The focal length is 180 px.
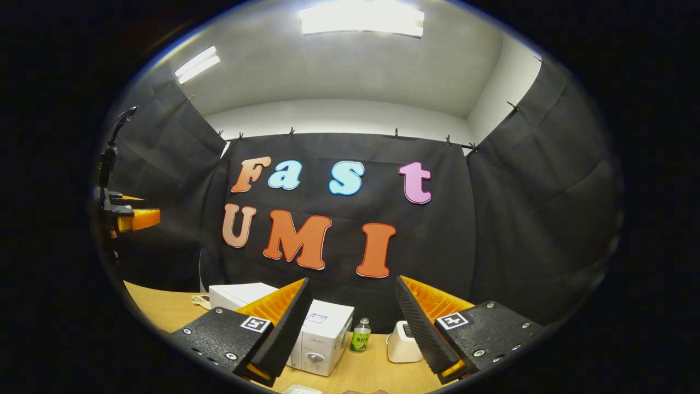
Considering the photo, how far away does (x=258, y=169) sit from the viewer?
109.4 cm

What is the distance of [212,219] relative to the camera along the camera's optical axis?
1.007 m

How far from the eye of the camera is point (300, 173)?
1038 mm

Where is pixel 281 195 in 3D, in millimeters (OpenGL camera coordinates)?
(-417, 39, -988)

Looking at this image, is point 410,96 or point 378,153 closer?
point 378,153

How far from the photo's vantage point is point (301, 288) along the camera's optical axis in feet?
0.430

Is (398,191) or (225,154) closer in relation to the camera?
(398,191)

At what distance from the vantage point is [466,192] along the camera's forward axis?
0.889 meters

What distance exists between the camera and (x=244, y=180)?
1.072 m

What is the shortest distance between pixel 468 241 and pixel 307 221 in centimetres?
89.5

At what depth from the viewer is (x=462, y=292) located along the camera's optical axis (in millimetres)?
664

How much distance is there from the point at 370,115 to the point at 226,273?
2218 mm

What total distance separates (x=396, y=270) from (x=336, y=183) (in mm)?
616

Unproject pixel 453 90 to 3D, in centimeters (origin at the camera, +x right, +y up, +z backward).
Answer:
(121.6, 149.8, -139.8)

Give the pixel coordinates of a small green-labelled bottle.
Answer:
[359,335]

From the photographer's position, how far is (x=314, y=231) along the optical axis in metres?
0.875

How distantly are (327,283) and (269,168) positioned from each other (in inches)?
35.35

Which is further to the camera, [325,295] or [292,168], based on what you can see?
[292,168]
